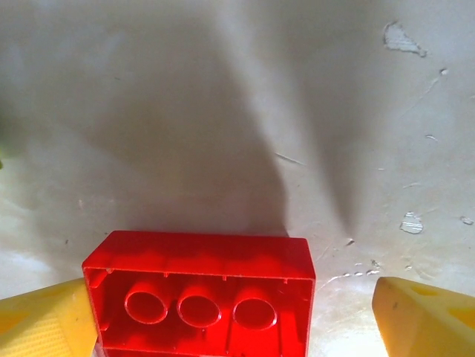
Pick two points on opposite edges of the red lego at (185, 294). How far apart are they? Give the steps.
Physical size ≈ 6.4 cm
Edges: (89, 294), (312, 294)
Size in the image = 312 − 89 = 223 px
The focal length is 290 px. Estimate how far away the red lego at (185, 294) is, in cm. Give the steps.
Depth = focal length × physical size ÷ size in the image = 290 × 6.4 ÷ 223 = 8.3 cm
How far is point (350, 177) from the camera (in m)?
0.088
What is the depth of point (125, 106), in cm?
8.7
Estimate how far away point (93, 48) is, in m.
0.081
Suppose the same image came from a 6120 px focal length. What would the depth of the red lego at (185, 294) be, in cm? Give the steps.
Depth = focal length × physical size ÷ size in the image = 6120 × 6.4 ÷ 223 = 175.6 cm
